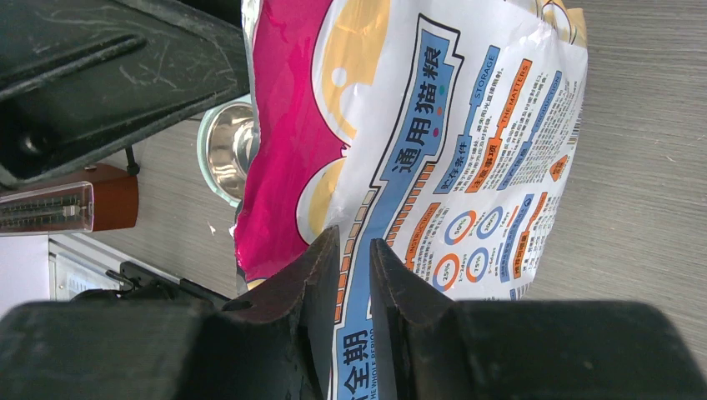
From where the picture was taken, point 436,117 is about 14.7 centimetres away.
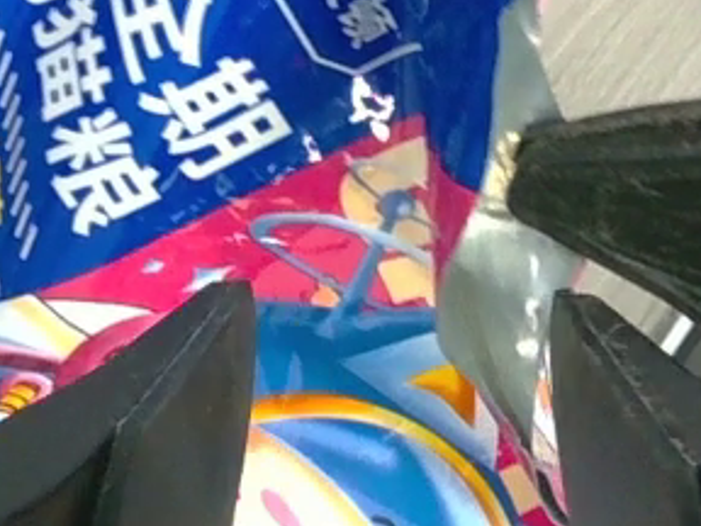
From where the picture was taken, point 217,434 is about 12.5 centimetres away.
